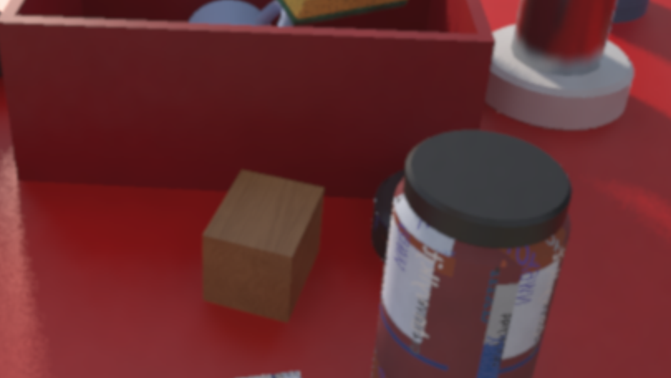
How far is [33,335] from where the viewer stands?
0.509m

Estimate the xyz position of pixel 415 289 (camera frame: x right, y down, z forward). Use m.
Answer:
(0.034, 0.043, 0.419)

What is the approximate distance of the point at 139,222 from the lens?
59.4 centimetres

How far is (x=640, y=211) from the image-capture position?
2.123 feet

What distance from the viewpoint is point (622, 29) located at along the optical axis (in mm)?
865

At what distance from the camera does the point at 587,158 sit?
0.693m

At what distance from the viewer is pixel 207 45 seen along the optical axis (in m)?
0.562

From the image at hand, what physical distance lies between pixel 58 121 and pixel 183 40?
103 millimetres

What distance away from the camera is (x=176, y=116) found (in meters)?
0.592

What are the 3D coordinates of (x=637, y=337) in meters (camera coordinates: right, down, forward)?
(0.164, 0.080, 0.552)

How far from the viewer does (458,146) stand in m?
0.428

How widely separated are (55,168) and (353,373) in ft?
0.807

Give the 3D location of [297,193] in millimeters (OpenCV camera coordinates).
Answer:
(-22, 2, 553)

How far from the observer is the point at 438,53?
57.1 centimetres
